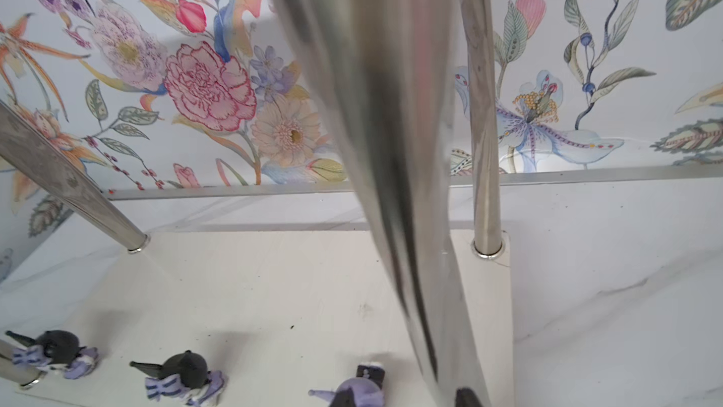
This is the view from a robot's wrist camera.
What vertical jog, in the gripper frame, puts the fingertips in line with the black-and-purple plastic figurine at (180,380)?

13.8 cm down

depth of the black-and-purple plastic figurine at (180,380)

~26.1 cm

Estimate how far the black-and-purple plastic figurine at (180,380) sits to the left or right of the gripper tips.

16.8 cm left

